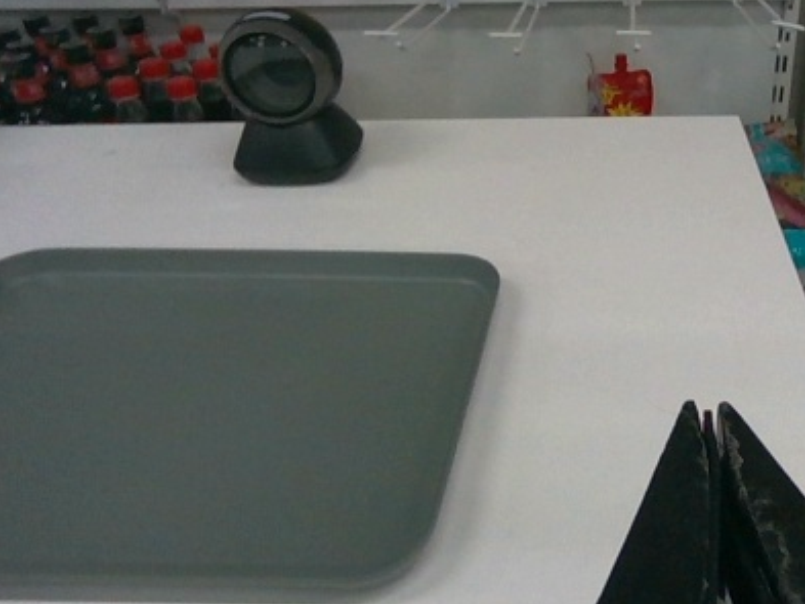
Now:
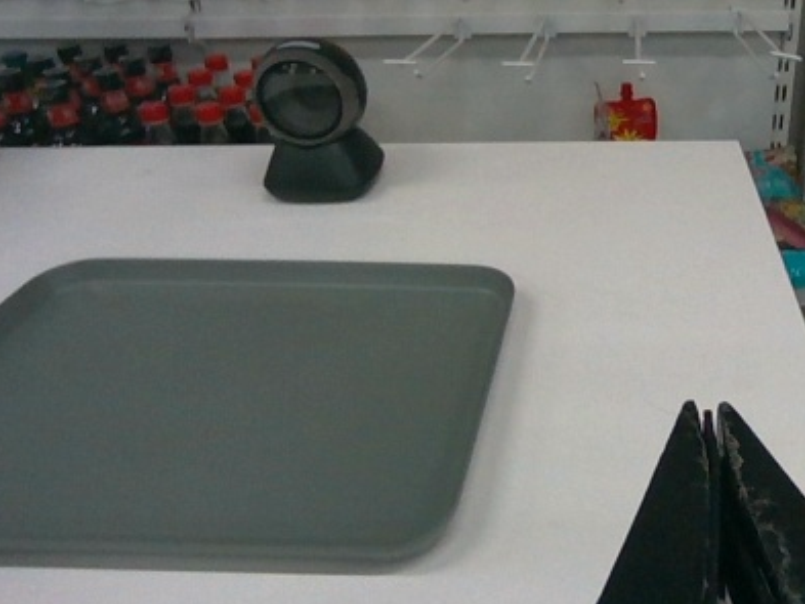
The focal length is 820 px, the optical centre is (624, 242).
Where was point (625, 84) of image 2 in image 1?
[620, 56]
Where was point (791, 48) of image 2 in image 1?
[792, 17]
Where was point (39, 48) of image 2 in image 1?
[4, 19]
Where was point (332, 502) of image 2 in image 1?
[299, 522]
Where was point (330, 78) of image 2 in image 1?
[302, 52]
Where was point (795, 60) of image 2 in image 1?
[797, 29]
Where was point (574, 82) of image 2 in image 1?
[566, 54]
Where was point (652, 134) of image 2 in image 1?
[647, 107]
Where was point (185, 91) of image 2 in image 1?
[158, 64]
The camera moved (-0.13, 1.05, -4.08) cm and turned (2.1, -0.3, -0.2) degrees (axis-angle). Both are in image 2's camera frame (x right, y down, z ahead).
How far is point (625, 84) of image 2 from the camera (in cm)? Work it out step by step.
Match in image 1: (620, 56)
Lens distortion: small
Corrected for the turn = (620, 56) rotated by (-2.1, 0.3, 0.2) degrees = (625, 87)
Shift in y = 87 - 84 = 3 px, too small to triangulate
Depth ≈ 123.4 cm
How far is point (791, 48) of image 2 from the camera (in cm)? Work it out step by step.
Match in image 1: (792, 17)
Lens distortion: small
Corrected for the turn = (792, 17) rotated by (-2.1, 0.3, 0.2) degrees = (796, 49)
Shift in x = 796 - 791 = 5 px, too small to triangulate
Depth ≈ 125.7 cm
